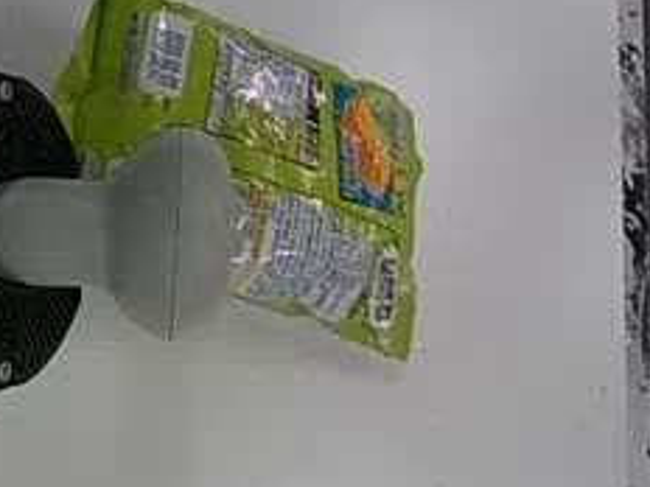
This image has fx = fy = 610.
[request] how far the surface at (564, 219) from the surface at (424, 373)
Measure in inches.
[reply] 8.1
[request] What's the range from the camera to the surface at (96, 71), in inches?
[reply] 10.5
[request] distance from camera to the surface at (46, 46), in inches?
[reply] 11.5
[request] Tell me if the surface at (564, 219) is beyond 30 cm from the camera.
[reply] Yes.
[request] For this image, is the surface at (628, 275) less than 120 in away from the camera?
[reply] Yes.
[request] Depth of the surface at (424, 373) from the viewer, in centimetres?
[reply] 40.9
